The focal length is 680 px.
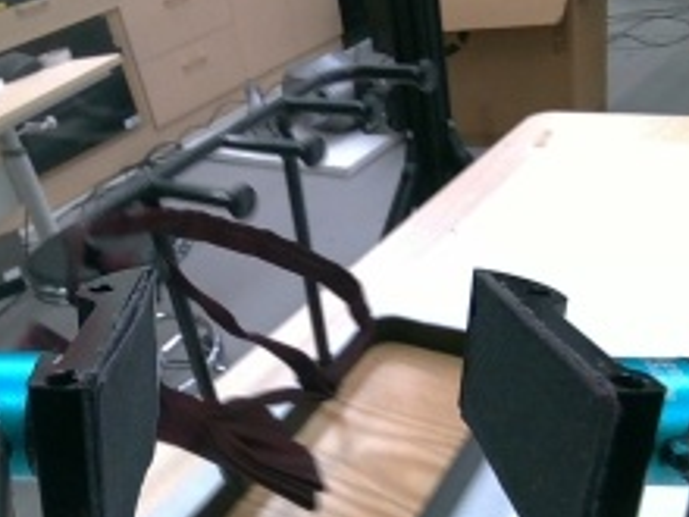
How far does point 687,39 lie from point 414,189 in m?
1.732

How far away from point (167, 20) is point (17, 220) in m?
1.055

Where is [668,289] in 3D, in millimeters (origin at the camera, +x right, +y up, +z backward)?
(202, -21, -462)

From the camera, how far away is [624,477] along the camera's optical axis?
7.4cm

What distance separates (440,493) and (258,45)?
3.124 meters

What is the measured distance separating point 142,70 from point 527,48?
59.08 inches

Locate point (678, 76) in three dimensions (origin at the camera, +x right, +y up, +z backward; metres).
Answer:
(1.091, 0.599, -2.461)

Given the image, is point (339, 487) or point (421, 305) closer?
point (339, 487)

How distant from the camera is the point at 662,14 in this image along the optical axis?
308.3 cm

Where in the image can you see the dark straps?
(264, 459)

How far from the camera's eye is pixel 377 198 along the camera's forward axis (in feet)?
6.896

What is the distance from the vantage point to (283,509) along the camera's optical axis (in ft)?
1.116

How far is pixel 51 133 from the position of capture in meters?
2.440

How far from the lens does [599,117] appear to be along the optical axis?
74.3cm

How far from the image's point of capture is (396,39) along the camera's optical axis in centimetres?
145.6

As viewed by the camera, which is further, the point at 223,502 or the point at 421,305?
the point at 421,305

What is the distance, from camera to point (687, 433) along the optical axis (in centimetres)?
7.8

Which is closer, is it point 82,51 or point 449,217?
point 449,217
